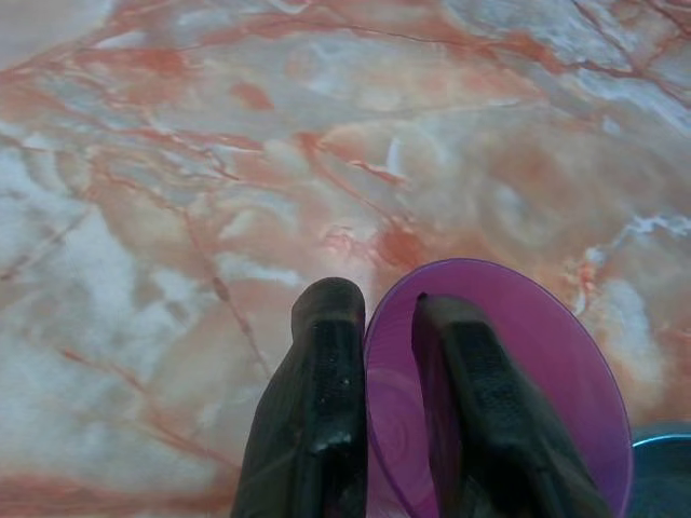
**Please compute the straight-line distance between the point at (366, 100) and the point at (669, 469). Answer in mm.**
253 mm

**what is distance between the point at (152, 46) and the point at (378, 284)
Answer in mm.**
201 mm

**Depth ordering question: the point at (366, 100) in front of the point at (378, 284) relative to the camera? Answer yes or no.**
no

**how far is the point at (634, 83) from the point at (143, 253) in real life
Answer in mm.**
435 mm

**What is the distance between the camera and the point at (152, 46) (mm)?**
263 mm

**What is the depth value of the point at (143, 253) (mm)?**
192 mm

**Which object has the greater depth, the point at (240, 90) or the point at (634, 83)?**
the point at (634, 83)

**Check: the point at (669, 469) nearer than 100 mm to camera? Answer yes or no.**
no

